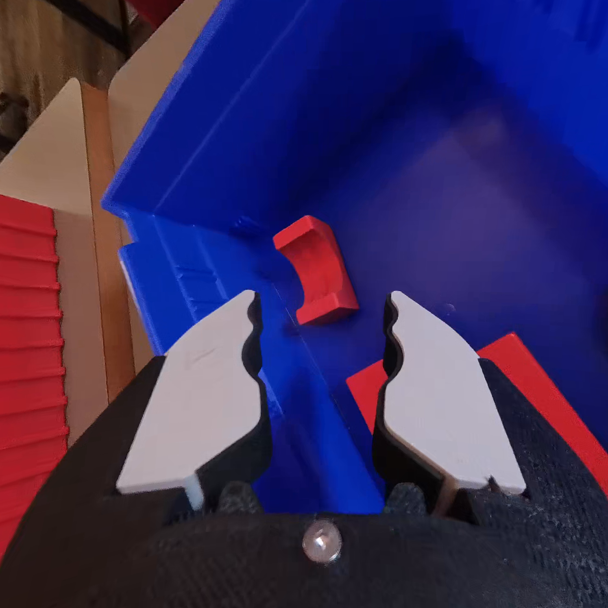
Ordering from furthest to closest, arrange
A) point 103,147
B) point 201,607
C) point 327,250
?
point 103,147 → point 327,250 → point 201,607

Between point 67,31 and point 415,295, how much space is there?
307.6cm

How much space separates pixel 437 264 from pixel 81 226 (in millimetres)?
367

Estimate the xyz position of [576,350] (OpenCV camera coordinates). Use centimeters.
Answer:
(12.9, 2.2, 14.5)

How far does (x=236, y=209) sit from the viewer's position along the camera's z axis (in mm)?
231

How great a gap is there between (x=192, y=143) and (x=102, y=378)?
0.260 metres

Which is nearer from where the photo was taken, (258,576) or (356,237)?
(258,576)

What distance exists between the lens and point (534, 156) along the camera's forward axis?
0.526 ft

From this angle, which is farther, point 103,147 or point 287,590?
point 103,147

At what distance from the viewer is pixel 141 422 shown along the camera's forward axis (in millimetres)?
74

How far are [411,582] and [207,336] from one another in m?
0.078

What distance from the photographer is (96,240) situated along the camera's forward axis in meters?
0.356

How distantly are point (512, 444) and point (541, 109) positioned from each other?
169 millimetres

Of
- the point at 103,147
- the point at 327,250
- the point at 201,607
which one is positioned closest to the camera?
the point at 201,607

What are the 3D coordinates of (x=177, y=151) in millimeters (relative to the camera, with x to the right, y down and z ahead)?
(-67, -81, 185)

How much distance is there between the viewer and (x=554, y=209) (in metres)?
0.154

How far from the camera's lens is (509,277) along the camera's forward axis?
16.3 cm

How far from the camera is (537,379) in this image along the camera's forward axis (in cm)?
14.1

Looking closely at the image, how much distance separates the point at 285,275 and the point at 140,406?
17.2 centimetres

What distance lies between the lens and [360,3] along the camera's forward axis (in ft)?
0.518

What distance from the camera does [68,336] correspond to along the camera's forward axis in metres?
0.377

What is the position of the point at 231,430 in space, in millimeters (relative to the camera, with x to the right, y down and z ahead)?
(-15, 28, 71)
